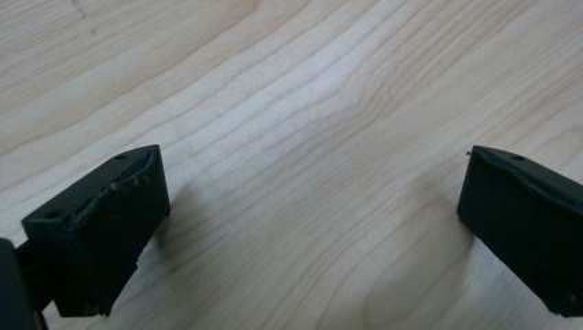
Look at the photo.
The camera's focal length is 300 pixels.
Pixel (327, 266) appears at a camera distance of 0.088 m.
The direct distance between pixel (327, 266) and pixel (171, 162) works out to 0.061 m.
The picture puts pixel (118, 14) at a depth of 0.127 m.
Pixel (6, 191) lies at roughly 0.097 m from the camera.
